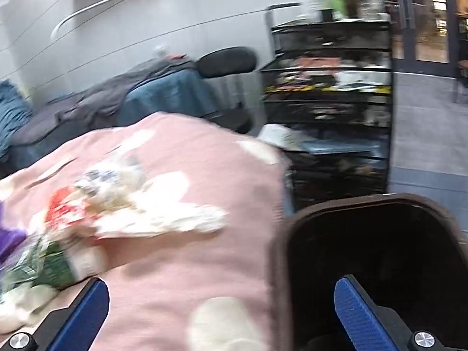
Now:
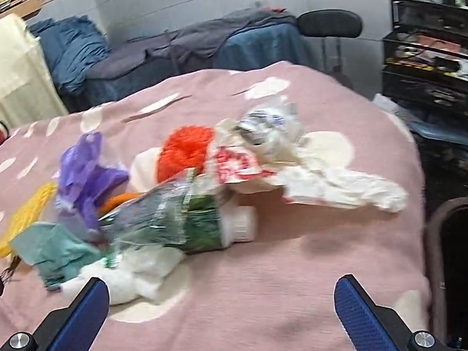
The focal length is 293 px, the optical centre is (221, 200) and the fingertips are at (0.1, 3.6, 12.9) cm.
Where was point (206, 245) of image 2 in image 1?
[66, 280]
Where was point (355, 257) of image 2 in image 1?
[164, 274]
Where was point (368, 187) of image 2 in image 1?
[176, 215]
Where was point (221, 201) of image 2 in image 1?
[69, 244]
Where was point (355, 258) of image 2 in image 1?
[163, 275]
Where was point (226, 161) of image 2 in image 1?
[65, 213]
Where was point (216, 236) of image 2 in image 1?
[69, 272]
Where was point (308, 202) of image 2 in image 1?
[113, 235]
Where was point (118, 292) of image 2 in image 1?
[6, 321]
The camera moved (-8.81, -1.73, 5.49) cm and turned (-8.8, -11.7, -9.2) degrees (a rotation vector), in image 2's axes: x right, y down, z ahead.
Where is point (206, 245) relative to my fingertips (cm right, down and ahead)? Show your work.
In image 1: (66, 280)
Lens distortion: too large to triangulate
Estimated depth: about 21.2 cm
Right of the camera = (x - centre x) * depth / focal length = (206 - 221) * 21.2 / 293 = -1.1 cm
Down from the camera = (y - centre y) * depth / focal length = (245 - 200) * 21.2 / 293 = 3.3 cm
Offset = (right, down, depth) - fingertips = (-1.1, 3.3, 21.2) - (0.1, 3.6, 12.9) = (-1.2, -0.3, 8.3) cm
Is that point where the fingertips would close? no
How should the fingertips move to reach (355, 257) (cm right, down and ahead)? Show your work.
In image 1: (164, 274)
Lens distortion: too large to triangulate
Estimated depth: about 16.7 cm
Right of the camera: about 8.4 cm
Down from the camera: about 3.6 cm
Offset = (right, down, depth) - fingertips = (8.4, 3.6, 16.7) - (0.1, 3.6, 12.9) = (8.3, 0.0, 3.8) cm
Is that point where the fingertips would close? no
